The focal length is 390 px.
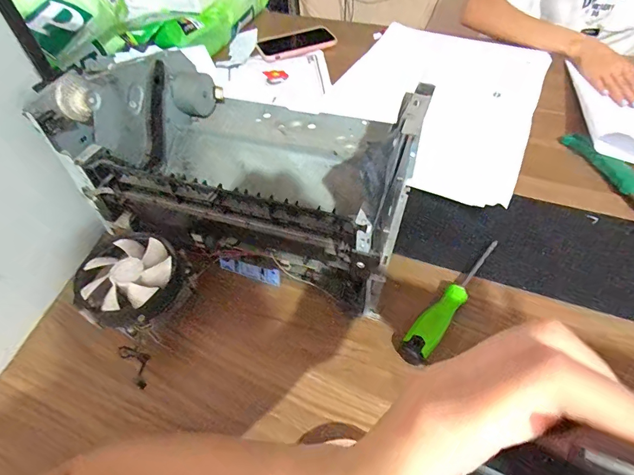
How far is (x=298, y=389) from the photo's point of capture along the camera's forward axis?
362mm

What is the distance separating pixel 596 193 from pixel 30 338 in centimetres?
71.6

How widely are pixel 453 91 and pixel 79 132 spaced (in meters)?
0.54

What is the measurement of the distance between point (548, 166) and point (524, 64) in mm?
239

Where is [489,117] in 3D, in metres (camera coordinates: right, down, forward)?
(0.262, -0.183, 0.593)

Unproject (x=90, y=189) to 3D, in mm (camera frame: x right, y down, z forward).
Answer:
(-217, -46, 372)

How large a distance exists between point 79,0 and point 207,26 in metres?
0.25

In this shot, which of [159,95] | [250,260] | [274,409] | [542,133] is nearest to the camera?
[274,409]

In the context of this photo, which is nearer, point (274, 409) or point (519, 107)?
point (274, 409)

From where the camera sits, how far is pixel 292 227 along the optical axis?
33.7cm

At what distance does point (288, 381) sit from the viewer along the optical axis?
0.36 meters

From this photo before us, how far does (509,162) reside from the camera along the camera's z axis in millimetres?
538

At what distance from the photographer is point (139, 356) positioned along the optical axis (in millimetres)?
359

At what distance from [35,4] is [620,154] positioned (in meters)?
0.82

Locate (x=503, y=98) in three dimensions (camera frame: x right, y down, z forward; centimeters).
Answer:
(29.9, -22.3, 62.7)

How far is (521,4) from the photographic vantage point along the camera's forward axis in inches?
31.29

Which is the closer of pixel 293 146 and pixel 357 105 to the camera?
pixel 293 146

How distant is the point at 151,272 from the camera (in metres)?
0.38

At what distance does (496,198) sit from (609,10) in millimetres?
638

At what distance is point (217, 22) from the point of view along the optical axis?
76.8cm

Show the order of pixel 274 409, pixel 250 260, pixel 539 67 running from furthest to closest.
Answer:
pixel 539 67 > pixel 250 260 > pixel 274 409

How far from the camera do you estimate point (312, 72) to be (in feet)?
2.36

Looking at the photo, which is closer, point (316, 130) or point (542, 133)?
point (316, 130)
